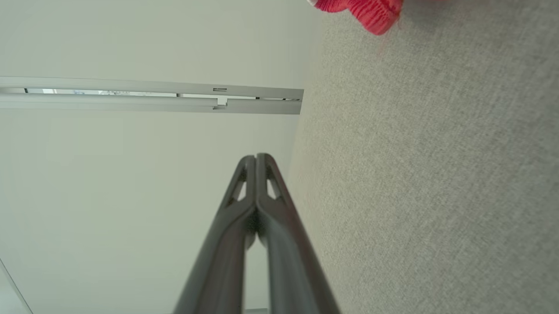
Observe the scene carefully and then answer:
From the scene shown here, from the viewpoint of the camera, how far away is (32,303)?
1.015m

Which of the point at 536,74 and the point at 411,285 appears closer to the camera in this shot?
the point at 536,74

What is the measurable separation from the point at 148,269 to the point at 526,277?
1.153 metres

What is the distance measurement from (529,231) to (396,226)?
0.281ft

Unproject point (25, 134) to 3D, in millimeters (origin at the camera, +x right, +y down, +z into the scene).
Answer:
(-665, -55, 672)

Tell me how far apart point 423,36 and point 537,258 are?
0.131 m

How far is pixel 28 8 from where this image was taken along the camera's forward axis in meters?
0.532

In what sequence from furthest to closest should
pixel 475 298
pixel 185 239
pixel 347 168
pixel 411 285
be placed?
pixel 185 239 → pixel 347 168 → pixel 411 285 → pixel 475 298

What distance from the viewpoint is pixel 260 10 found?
64.3 cm

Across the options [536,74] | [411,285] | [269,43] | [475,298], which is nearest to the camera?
[536,74]

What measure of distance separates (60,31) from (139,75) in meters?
0.190

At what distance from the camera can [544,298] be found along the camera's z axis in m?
0.128

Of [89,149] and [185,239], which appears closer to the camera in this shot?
[89,149]

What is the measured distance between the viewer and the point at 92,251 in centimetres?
94.5

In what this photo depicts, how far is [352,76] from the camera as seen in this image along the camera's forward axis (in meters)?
0.270

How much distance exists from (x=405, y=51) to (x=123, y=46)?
64.0 cm

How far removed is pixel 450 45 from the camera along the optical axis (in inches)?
6.51

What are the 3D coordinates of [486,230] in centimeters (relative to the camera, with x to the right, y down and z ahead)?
(10.0, 3.6, 15.1)

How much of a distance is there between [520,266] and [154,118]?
0.750 metres

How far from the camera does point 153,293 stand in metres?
1.142

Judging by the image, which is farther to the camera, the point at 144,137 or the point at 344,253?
the point at 144,137

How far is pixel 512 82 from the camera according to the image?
135mm

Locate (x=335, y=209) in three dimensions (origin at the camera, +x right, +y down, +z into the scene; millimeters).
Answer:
(56, 53, 301)
